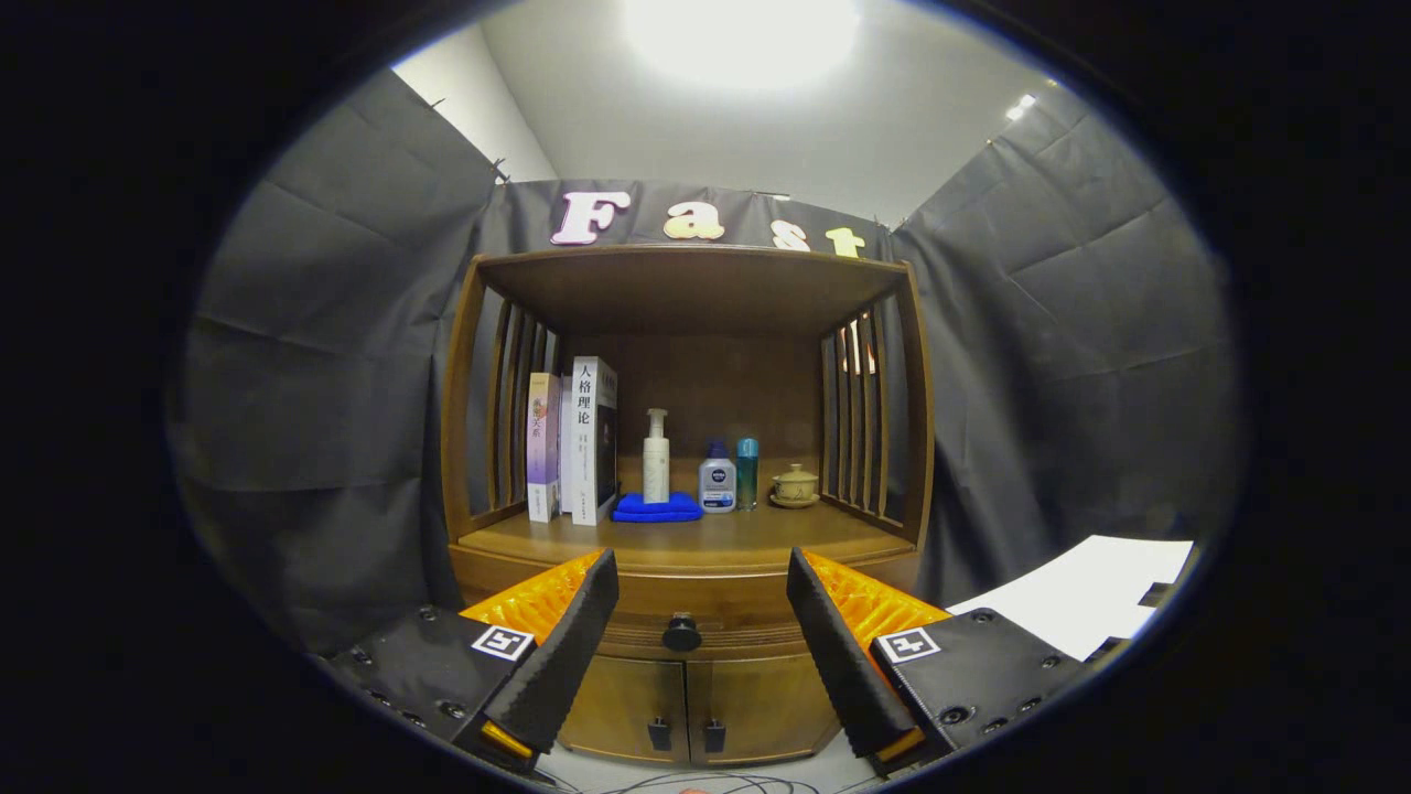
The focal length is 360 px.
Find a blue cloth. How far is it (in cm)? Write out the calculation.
Location: (634, 511)
Endpoints: (615, 508), (699, 506)
Size in pixels = √((699 − 615)² + (508 − 506)²) = 84 px
Actual size ≈ 12.5 cm
Depth = focal length × actual size / size in pixels = 360 × 12.5 / 84 = 53.6 cm
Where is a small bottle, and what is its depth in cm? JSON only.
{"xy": [746, 450], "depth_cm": 59.0}
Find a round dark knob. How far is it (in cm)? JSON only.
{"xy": [678, 637], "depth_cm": 26.9}
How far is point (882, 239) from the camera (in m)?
1.574
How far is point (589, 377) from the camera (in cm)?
48.3
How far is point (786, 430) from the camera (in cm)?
70.0
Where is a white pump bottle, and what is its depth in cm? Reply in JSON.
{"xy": [654, 444], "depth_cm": 57.9}
